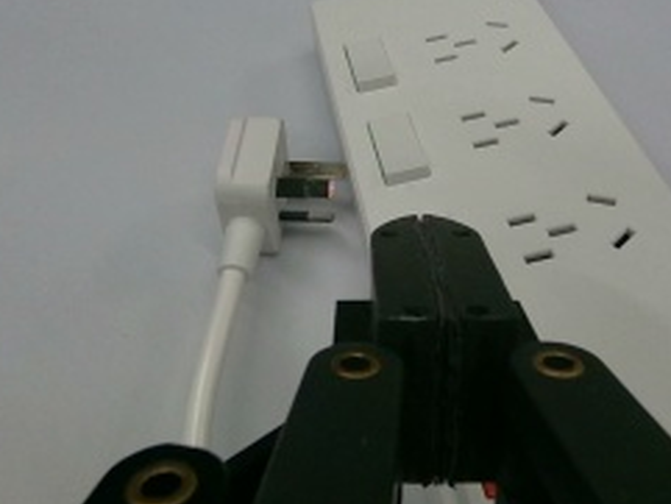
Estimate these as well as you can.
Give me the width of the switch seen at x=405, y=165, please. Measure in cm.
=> Approx. 1.4 centimetres
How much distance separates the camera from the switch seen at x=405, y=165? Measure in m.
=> Approx. 0.182 metres
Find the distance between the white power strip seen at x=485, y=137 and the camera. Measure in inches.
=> Approx. 7.4 inches
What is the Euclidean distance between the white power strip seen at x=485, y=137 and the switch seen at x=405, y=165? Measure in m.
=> Approx. 0.028 metres
